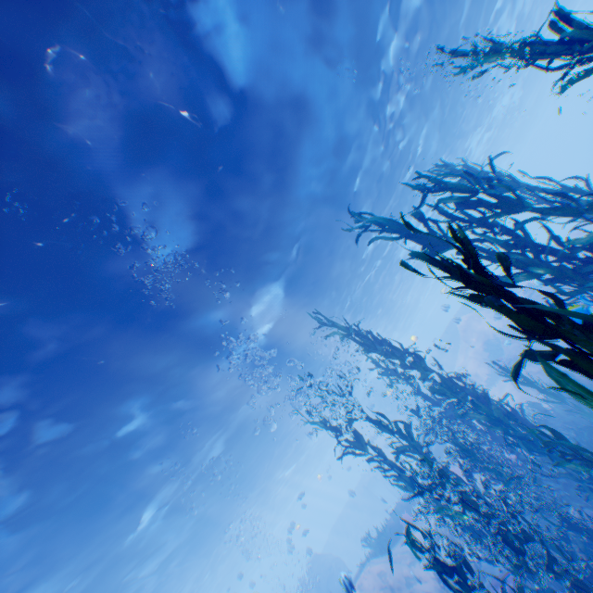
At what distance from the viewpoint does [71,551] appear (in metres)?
11.5

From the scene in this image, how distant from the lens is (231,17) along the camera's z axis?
673 cm

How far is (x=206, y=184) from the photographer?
830 centimetres

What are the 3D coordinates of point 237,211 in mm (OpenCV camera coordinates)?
(-1918, -2763, 9664)

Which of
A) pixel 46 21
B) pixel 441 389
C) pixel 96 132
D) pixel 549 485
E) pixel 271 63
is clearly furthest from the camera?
pixel 549 485

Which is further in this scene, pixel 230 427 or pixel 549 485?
pixel 230 427

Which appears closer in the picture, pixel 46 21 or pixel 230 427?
pixel 46 21

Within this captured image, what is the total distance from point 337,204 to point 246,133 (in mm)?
6756

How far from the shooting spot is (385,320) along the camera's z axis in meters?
36.4

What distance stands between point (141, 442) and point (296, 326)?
30.6ft

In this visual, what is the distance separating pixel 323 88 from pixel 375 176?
689cm

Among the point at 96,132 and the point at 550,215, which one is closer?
the point at 550,215

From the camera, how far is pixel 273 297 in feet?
45.7

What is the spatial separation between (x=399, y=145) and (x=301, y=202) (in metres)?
8.34

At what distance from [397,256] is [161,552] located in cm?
2719

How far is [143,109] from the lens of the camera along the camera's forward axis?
6.28m

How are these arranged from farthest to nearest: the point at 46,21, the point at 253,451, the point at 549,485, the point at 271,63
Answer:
the point at 253,451 > the point at 549,485 > the point at 271,63 > the point at 46,21

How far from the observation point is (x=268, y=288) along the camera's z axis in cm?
1319

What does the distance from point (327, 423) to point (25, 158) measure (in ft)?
29.3

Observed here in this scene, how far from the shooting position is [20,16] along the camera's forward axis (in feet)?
14.7

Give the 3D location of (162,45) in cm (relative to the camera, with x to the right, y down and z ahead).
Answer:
(-271, -508, 601)

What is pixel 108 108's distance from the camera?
5832 millimetres

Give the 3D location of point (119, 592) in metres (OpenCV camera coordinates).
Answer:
(-9.71, 16.29, 16.31)
